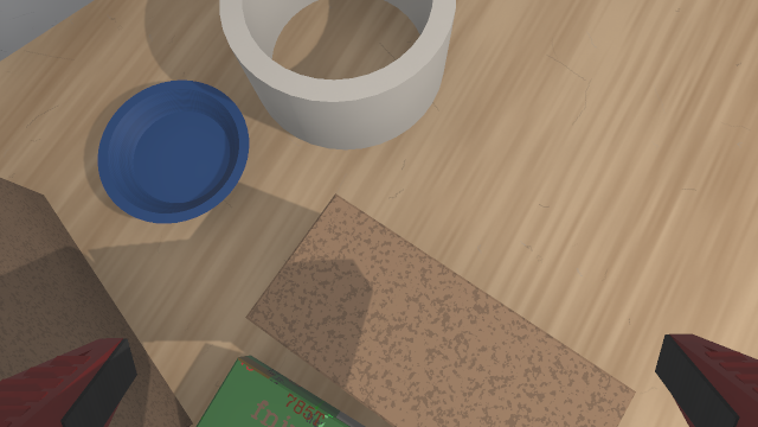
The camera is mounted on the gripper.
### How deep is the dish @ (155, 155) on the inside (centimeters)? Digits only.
0.9

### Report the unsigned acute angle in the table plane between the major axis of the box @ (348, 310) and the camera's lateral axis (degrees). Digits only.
34

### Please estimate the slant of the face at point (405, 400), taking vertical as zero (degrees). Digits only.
90

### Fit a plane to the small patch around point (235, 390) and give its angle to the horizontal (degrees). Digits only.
0

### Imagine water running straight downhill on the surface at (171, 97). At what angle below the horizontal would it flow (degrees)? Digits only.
51

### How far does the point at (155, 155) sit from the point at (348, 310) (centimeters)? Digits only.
12.9

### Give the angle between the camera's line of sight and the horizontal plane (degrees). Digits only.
76

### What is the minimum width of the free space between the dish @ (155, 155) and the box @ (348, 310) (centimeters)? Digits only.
4.8

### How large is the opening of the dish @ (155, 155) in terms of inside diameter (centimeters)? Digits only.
6.0

